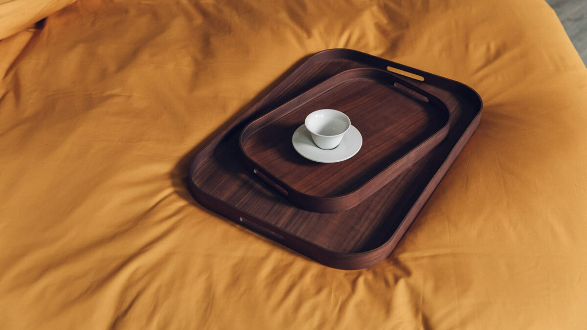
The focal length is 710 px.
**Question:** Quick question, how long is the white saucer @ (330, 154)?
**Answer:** 11.6 centimetres.

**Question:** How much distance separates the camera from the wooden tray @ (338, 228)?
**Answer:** 112.7 centimetres.

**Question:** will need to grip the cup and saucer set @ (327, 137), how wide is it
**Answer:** 12.3 centimetres.

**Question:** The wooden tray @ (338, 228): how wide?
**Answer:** 35.2 centimetres.

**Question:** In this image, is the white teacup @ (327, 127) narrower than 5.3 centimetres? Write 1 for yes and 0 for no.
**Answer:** 0

